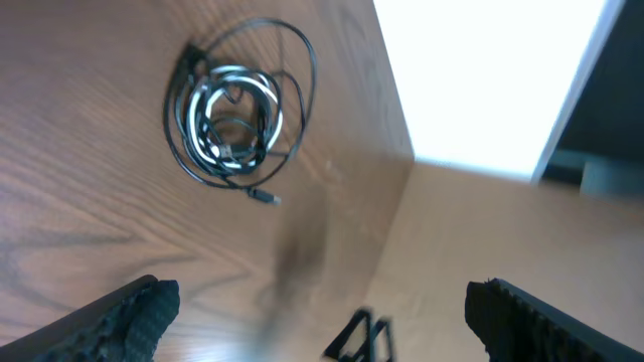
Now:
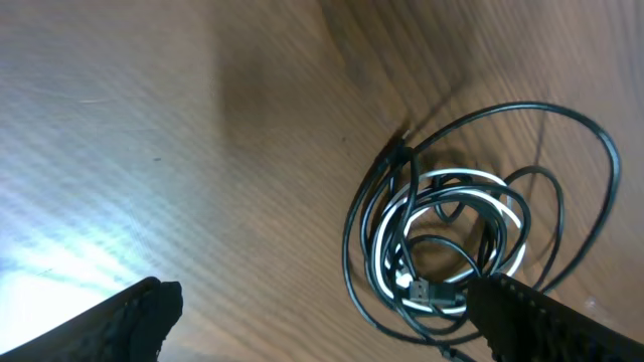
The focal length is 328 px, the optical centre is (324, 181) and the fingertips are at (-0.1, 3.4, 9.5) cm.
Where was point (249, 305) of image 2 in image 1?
[97, 185]
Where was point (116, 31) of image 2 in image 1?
out of view
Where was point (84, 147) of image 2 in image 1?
out of view
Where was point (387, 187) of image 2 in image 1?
[189, 82]
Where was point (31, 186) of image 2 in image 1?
out of view
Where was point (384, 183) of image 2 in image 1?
[187, 80]
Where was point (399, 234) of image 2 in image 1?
[205, 114]
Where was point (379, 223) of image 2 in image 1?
[189, 107]
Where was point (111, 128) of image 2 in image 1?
out of view
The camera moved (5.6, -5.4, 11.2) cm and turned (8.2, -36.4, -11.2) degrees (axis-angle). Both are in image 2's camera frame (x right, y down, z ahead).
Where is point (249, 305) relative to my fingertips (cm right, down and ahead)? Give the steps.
Match in image 1: (97, 185)
Lens distortion: small
Without the rotation = (97, 185) rotated by (-8.2, 36.4, 11.2) degrees = (331, 211)
Disparity in y = 211 - 305 = -94 px
Pixels from centre = 211 - 181 = 30 px
Depth = (focal length × move down - pixels from centre × move ahead) / disparity = (328 × (-5.4) - 30 × 11.2) / (-94) = (-1771.2 - 336) / (-94) = -2107.2 / (-94) = 22.4 cm
Right of the camera = (x - centre x) × depth / focal length = (249 - 324) × 22.4 / 328 = -5.1 cm
Down from the camera = (y - centre y) × depth / focal length = (305 - 181) × 22.4 / 328 = 8.5 cm
From the fingertips = (right, down, depth) - fingertips = (-5.1, 8.5, 22.4) - (-0.1, 3.4, 9.5) = (-5.0, 5.1, 12.9) cm
Would closing now pinch that exact spot? no
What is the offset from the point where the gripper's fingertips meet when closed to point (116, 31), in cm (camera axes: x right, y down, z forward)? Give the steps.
Match in image 1: out of view, so can't triangulate
Depth by eye ≈ 15.3 cm
Right of the camera ≈ -9.9 cm
Down from the camera ≈ -7.1 cm
From the fingertips = (right, down, depth) - fingertips = (-9.9, -7.1, 15.3) - (-0.1, 3.4, 9.5) = (-9.8, -10.5, 5.8) cm
Would closing now pinch that exact spot? no
